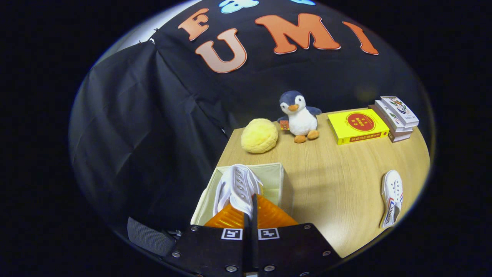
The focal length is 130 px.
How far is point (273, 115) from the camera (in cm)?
81.7
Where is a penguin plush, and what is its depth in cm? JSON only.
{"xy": [301, 114], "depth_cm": 43.4}
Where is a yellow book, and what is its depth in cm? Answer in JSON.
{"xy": [349, 133], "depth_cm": 36.0}
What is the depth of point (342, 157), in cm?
34.7
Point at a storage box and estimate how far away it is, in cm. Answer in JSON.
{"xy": [270, 172], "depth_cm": 27.8}
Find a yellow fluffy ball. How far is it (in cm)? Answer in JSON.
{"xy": [260, 133], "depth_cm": 47.1}
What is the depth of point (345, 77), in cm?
41.2
